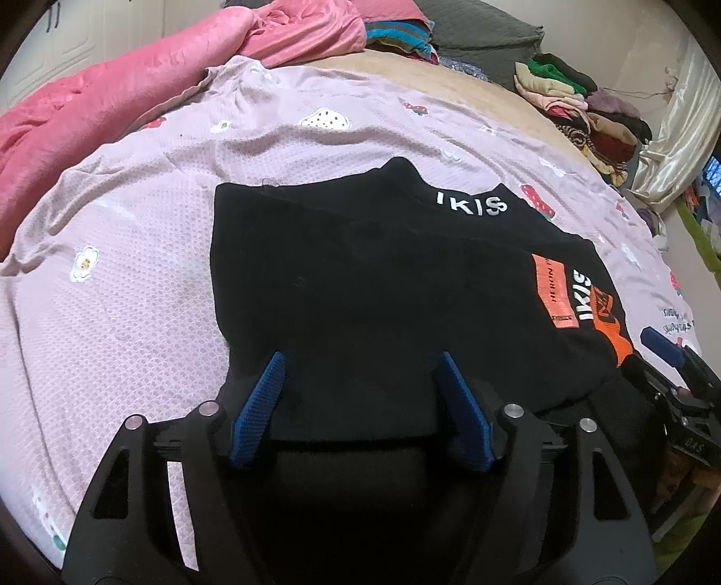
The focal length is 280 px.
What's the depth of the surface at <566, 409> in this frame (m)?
The surface at <566, 409> sits about 0.14 m away.
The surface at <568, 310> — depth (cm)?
18 cm, roughly.
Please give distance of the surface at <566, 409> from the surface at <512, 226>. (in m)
Approximately 0.17 m.
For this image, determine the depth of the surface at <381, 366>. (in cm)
The surface at <381, 366> sits about 12 cm away.
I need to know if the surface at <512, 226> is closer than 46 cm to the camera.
yes
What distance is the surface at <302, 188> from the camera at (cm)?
Looks like 19 cm.
